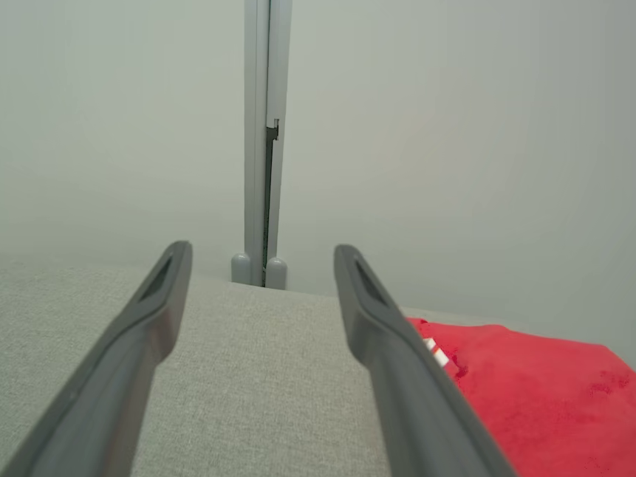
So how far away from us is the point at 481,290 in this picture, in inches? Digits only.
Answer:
26.8
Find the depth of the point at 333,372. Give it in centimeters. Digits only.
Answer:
30.0
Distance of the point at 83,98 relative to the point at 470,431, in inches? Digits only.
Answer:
28.6
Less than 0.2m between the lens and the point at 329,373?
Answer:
No.
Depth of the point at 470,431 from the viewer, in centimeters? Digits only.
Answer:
6.3
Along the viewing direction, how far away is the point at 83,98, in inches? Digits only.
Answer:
22.5
